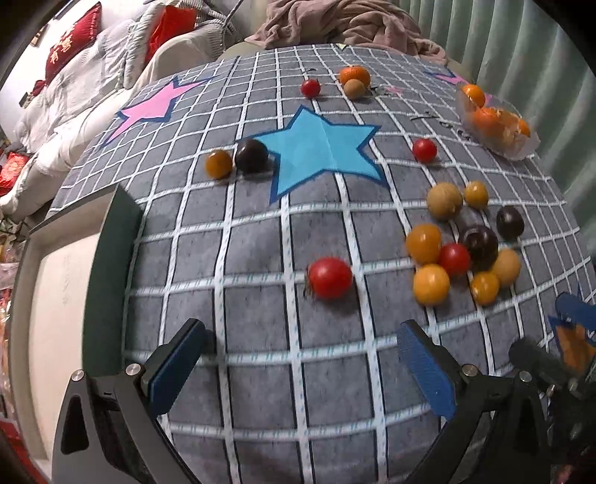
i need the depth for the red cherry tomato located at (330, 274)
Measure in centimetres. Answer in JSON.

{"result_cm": 11}

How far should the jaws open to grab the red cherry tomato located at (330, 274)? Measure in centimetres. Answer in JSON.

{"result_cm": 2}

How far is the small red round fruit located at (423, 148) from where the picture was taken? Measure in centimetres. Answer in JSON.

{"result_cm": 16}

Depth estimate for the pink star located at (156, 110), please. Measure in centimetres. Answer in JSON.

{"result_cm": 26}

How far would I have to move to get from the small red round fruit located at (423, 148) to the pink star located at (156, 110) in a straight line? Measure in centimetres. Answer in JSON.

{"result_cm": 37}

